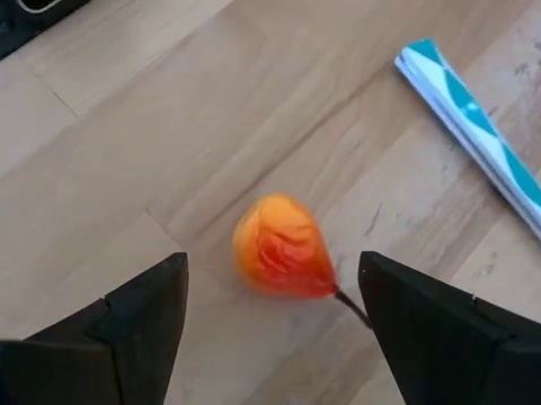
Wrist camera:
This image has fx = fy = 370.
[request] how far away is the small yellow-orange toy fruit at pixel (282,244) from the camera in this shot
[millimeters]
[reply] 105 millimeters
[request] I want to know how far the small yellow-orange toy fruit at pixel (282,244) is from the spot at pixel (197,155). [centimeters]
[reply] 5.2 centimeters
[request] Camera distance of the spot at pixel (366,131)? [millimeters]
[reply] 146 millimeters
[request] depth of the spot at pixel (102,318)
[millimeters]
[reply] 62 millimeters
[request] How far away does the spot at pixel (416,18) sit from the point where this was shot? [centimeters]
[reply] 16.7 centimeters
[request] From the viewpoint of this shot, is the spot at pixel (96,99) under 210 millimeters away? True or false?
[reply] true
